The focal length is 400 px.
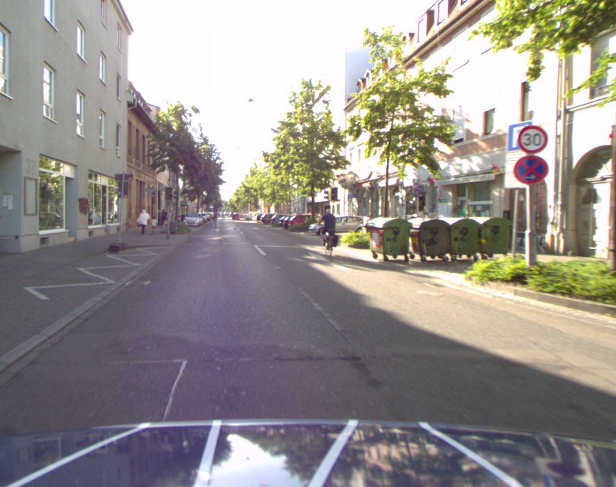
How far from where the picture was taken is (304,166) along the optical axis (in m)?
34.6

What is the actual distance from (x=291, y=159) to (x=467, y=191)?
53.1ft

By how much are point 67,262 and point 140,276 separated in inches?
104

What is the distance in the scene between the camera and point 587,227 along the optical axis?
1684cm

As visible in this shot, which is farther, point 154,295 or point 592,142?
point 592,142

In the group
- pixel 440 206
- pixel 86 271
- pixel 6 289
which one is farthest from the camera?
pixel 440 206

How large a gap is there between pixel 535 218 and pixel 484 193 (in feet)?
11.2

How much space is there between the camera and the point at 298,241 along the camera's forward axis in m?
23.3

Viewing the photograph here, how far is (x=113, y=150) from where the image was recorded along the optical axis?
2066 cm

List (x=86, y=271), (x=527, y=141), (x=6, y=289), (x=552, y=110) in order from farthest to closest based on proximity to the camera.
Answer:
(x=552, y=110)
(x=86, y=271)
(x=527, y=141)
(x=6, y=289)

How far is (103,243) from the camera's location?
54.9ft

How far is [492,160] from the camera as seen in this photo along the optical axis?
21042 mm

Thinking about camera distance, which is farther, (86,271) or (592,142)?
(592,142)

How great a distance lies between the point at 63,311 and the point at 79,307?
365 millimetres

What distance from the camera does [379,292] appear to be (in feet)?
30.1

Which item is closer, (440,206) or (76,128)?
(76,128)

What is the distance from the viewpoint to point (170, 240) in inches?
845

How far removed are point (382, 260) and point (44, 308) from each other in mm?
11602

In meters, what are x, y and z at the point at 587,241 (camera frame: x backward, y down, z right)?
(-16.84, -0.18, 9.38)

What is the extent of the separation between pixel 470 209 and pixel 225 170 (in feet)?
118

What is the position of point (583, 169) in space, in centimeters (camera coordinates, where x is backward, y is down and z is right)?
(-1683, -270, 934)

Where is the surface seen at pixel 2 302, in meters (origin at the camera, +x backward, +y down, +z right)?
(-6.21, 1.08, -5.45)

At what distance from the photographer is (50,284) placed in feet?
26.2
